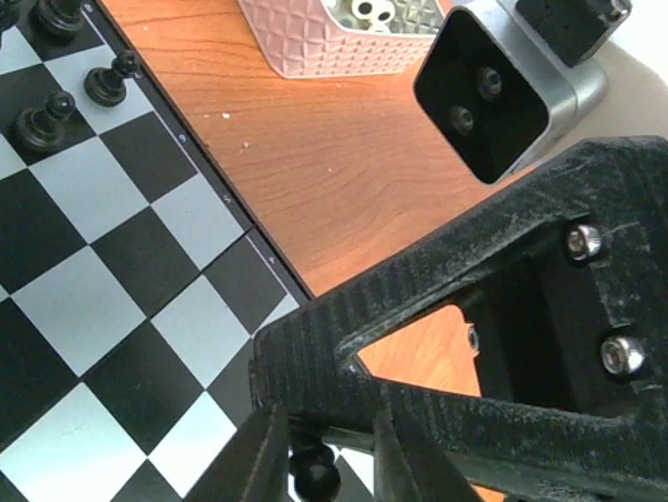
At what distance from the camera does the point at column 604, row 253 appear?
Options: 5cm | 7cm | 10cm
10cm
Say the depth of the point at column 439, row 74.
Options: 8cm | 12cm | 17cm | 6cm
17cm
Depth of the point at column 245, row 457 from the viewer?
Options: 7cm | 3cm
7cm
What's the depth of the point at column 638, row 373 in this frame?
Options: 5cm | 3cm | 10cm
10cm
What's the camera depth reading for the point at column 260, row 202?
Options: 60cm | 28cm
28cm
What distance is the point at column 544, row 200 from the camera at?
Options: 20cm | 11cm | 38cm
11cm
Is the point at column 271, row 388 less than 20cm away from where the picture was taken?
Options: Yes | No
Yes
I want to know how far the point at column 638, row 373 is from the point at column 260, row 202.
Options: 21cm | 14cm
21cm
